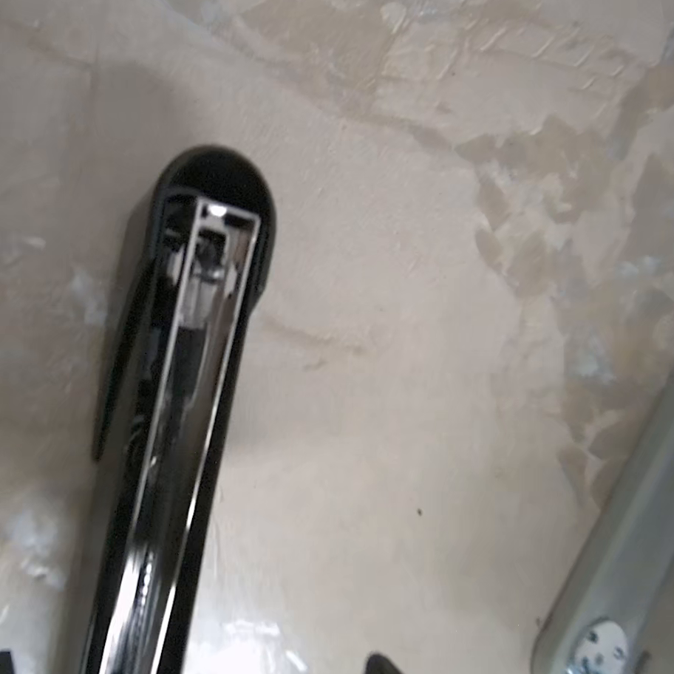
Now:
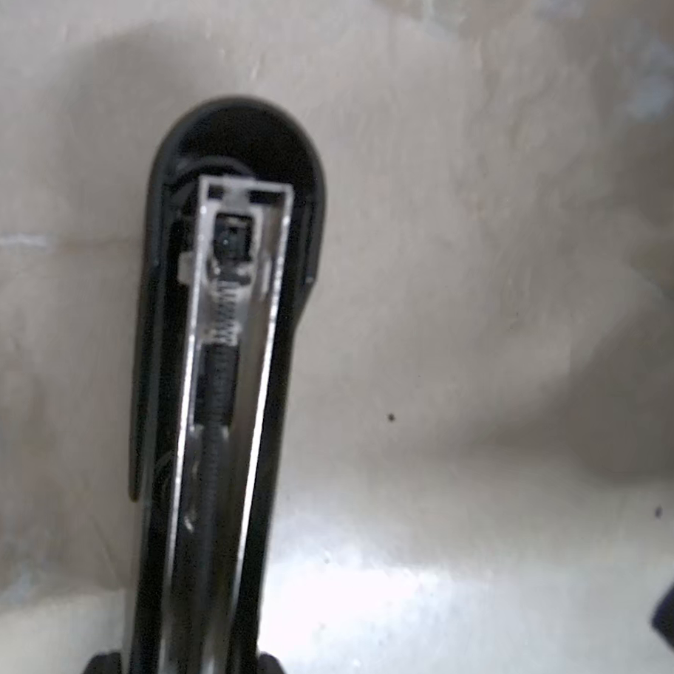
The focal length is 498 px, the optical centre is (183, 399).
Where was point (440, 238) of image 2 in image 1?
[474, 405]
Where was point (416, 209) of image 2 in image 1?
[468, 383]
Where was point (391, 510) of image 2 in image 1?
[401, 577]
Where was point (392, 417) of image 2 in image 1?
[420, 512]
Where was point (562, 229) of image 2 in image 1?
[533, 424]
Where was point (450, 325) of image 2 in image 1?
[465, 462]
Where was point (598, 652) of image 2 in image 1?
out of view
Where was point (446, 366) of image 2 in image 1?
[457, 488]
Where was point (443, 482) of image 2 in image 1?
[435, 566]
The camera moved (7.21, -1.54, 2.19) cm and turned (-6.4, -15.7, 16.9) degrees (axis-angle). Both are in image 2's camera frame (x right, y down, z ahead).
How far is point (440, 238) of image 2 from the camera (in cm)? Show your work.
In image 1: (474, 405)
Lens distortion: small, but non-square pixels can throw off triangulation
Estimated depth ≈ 10.3 cm
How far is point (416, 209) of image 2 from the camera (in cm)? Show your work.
In image 1: (468, 383)
Lens distortion: small, but non-square pixels can throw off triangulation
Estimated depth ≈ 10.1 cm
